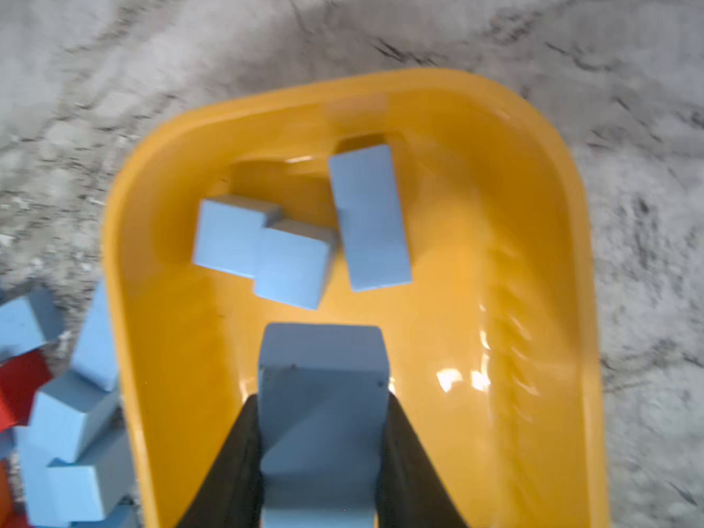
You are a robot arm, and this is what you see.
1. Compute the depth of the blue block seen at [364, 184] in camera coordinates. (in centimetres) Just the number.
16.2
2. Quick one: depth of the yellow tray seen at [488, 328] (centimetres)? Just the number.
17.2
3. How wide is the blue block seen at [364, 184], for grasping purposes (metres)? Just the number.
0.029
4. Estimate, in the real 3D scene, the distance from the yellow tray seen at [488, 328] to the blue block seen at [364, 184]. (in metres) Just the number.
0.089
